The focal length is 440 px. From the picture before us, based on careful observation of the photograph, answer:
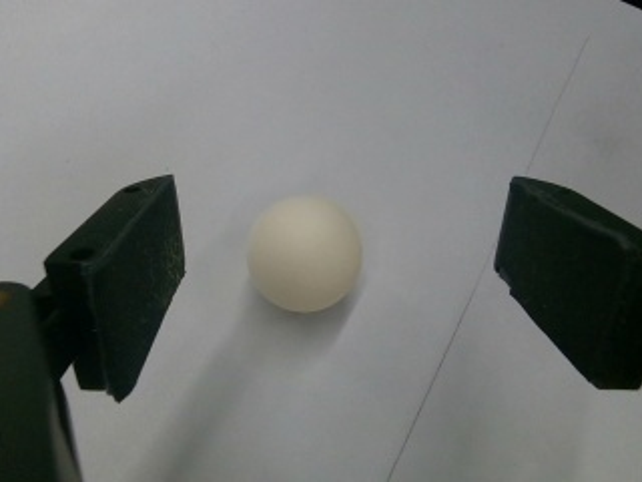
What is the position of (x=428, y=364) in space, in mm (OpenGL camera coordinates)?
(40, -46, -163)

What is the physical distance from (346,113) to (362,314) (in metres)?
0.10

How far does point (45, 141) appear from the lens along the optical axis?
0.584 feet

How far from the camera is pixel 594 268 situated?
7.9 cm

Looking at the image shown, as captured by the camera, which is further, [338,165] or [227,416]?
[338,165]

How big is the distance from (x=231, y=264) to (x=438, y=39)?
18.9 cm

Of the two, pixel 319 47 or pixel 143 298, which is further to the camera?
pixel 319 47

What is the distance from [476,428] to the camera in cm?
15.4

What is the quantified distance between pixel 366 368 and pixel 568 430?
0.256 feet

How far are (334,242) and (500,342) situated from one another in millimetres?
84

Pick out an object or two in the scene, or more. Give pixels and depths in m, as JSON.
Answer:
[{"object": "ball", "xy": [305, 252], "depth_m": 0.135}]

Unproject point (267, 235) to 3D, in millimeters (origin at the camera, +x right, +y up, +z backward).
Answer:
(-17, 2, -137)

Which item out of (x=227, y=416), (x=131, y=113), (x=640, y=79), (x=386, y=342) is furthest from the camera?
(x=640, y=79)

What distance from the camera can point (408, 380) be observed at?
15.8 centimetres

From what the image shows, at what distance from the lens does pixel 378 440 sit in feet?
0.48

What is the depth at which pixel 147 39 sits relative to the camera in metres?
0.22

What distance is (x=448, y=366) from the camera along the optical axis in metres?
0.16

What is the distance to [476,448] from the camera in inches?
5.96
